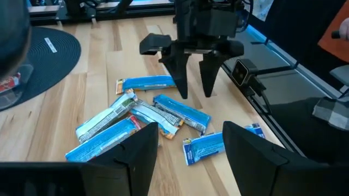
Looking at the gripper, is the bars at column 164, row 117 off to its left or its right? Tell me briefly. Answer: From the hand's current position, the bars at column 164, row 117 is to the left.
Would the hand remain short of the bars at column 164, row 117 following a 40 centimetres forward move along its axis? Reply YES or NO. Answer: NO
